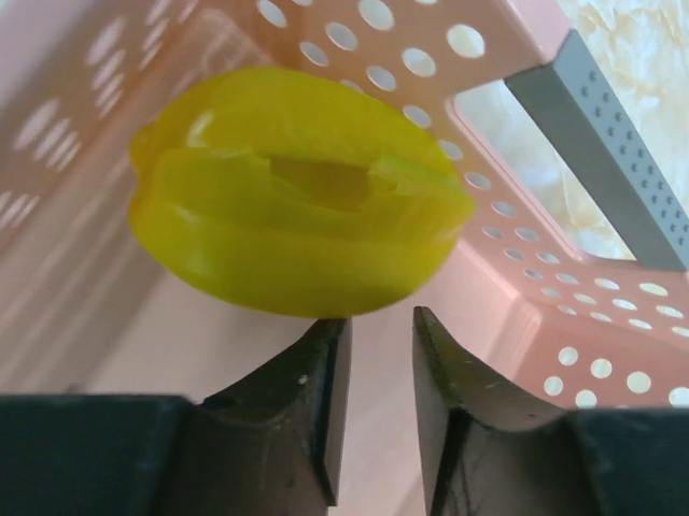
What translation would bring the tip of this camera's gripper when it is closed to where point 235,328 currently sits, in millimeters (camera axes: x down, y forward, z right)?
(3, 4, -46)

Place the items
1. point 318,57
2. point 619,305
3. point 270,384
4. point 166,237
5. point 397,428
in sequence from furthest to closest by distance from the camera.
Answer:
point 397,428
point 619,305
point 318,57
point 166,237
point 270,384

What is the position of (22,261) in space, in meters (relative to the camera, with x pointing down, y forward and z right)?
(0.001, 0.125, -0.083)

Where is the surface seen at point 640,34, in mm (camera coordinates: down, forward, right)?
(-118, 232, 155)

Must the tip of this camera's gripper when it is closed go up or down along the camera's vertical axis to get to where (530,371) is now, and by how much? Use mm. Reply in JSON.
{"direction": "down", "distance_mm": 33}

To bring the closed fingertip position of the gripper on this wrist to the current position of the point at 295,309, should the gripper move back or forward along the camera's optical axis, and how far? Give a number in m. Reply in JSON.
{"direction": "back", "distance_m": 0.032}

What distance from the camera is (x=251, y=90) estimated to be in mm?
108

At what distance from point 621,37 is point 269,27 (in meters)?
0.19

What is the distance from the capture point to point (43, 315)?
0.13 m

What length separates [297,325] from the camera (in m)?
0.16

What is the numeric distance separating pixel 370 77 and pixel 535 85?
4.5cm

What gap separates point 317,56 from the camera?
0.13 metres

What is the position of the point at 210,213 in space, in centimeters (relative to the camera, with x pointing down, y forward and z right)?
(-1.0, 10.4, -2.9)

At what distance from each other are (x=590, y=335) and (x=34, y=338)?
0.656ft

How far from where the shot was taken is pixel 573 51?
0.09 m

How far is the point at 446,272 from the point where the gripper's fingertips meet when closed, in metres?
0.05

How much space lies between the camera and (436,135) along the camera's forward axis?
5.11 inches

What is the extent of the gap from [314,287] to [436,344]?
32 mm

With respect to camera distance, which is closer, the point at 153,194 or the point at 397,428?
the point at 153,194

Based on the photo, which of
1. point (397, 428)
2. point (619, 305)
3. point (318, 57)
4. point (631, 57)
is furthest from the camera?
point (631, 57)

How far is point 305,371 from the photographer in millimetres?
92

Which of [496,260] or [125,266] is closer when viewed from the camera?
[125,266]

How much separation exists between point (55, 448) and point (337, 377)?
83 mm

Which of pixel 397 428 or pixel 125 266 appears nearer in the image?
pixel 125 266

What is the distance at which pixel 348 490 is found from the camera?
180 millimetres

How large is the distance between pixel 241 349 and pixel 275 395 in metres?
0.08

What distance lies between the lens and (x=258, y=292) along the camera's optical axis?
4.38 inches
